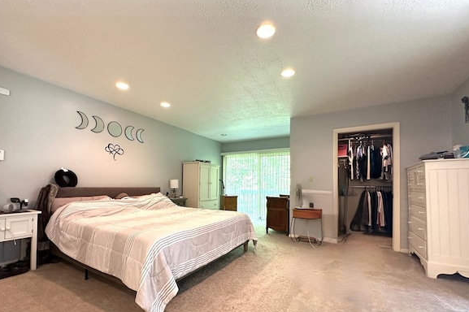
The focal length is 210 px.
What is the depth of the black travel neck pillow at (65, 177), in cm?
324.5
